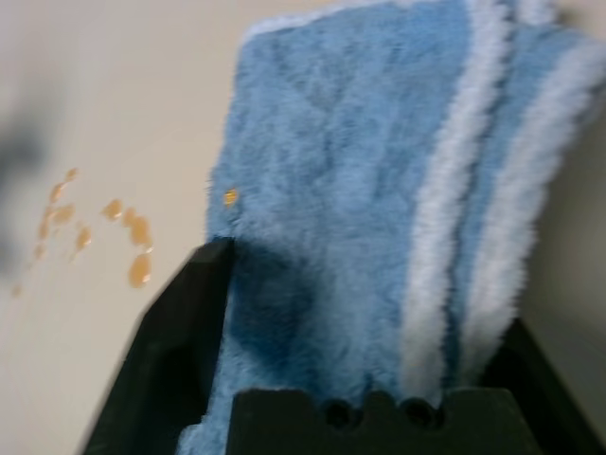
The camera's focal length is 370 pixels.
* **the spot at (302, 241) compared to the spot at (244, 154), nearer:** The spot at (302, 241).
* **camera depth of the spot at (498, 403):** 0.062m.
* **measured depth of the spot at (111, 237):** 0.211m.
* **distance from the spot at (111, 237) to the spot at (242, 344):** 0.129m.
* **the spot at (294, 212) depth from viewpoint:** 0.119m.
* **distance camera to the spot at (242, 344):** 0.123m.
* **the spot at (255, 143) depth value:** 0.136m.
